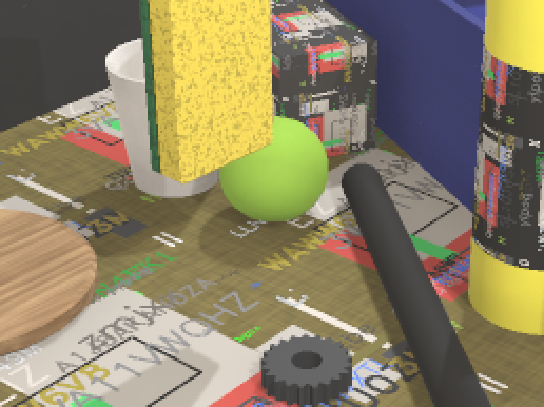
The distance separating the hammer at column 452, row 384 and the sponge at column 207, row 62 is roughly 19.5 cm.
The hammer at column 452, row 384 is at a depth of 63.7 cm.
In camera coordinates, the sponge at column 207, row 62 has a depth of 66.3 cm.
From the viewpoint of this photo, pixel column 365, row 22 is 92.9 cm away.
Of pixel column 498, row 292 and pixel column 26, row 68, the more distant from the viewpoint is pixel column 26, row 68.
